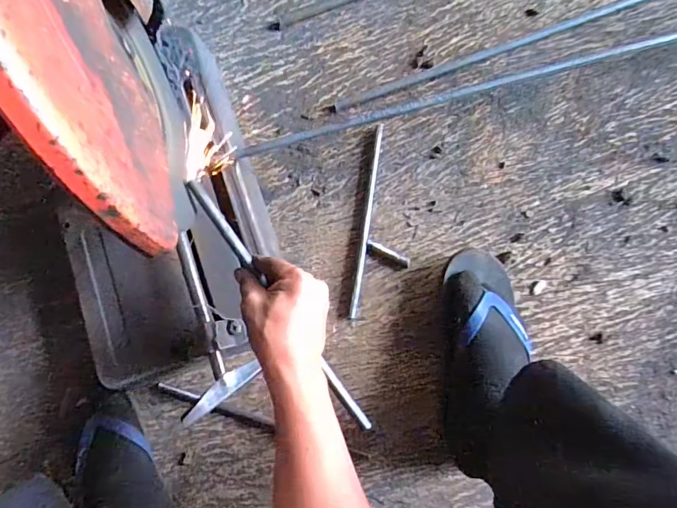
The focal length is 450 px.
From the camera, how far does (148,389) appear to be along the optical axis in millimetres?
619

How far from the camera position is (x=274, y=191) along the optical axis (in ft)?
2.123

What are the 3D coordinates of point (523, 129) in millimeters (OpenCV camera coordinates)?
(259, -174, 634)

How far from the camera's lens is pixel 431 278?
24.21 inches

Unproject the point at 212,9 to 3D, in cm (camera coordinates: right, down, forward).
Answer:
(-19.5, -37.9, 69.1)

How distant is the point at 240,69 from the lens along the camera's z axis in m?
0.677

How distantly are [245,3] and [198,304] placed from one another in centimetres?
47.6

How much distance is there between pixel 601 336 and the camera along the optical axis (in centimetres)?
58.9

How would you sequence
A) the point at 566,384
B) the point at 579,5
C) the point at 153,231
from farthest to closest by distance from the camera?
the point at 579,5, the point at 566,384, the point at 153,231

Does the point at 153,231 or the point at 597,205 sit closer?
the point at 153,231

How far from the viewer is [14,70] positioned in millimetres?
208

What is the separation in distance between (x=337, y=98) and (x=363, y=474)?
52.1 centimetres

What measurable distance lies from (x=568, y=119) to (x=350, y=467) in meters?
0.548

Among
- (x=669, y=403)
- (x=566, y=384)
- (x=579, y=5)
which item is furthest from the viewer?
(x=579, y=5)

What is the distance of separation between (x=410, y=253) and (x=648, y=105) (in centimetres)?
38.2

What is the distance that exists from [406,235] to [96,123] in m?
0.443

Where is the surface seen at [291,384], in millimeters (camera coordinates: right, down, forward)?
(-38, 106, 365)

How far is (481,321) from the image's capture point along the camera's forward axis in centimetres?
53.9

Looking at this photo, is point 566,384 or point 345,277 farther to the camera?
point 345,277

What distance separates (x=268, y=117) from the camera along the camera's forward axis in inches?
26.23

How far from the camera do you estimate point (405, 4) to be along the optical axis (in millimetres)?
672

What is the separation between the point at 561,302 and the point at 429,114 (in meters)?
0.313
